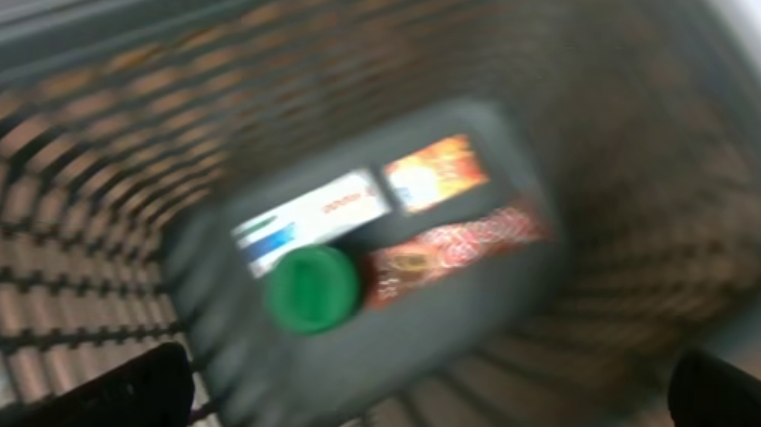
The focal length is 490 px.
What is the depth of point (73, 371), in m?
0.28
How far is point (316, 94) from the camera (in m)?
0.38
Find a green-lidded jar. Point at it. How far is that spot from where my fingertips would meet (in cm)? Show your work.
Where the fingertips would meet: at (430, 374), depth ≈ 9.5 cm
Green-lidded jar: at (310, 281), depth ≈ 37.5 cm
Forward = object depth - fingertip depth = 37.5 - 9.5 = 28.0 cm
Right of the fingertips ≈ -9.6 cm
Down from the fingertips ≈ 2.8 cm
Total distance = √(forward² + right² + down²) = √(28.0² + (-9.6)² + 2.8²) = 29.7 cm
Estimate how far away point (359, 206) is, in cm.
44.4
